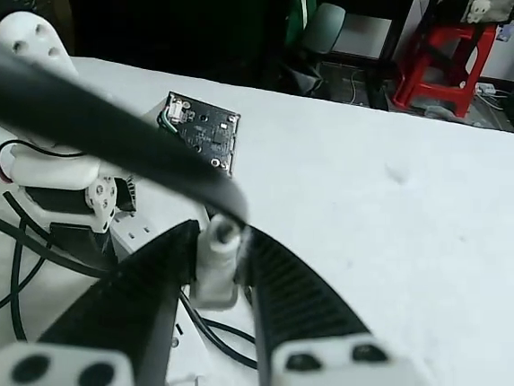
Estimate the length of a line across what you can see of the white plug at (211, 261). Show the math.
Real size ≈ 1.3 cm
Endpoints: (196, 259), (236, 265)
Apparent size = √((236 - 196)² + (265 - 259)²) = 40 px
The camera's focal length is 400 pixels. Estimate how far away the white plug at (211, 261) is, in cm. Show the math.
Depth = focal length × real size / apparent size = 400 × 1.3 / 40 = 13.0 cm
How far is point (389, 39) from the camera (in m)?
1.795
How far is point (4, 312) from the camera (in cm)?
25.7
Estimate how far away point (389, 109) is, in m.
1.858
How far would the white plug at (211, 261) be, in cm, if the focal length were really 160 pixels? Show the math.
Depth = focal length × real size / apparent size = 160 × 1.3 / 40 = 5.2 cm
